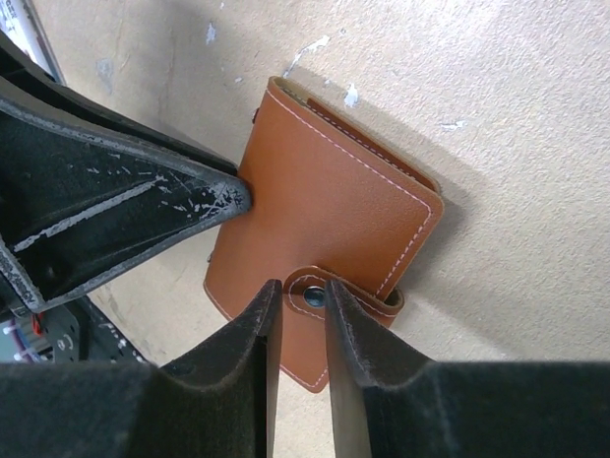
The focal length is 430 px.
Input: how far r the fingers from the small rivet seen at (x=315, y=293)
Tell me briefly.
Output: 0.009 meters, roughly.
